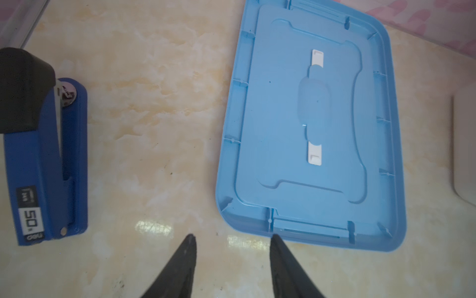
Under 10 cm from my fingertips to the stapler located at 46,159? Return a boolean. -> False
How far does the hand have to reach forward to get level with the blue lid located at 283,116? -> 6.0 in
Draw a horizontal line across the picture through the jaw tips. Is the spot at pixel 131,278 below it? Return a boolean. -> True
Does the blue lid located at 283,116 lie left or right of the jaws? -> Right
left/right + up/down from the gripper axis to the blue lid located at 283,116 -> Right 2.8 in, up 1.0 in
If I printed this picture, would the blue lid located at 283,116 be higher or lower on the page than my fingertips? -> Higher
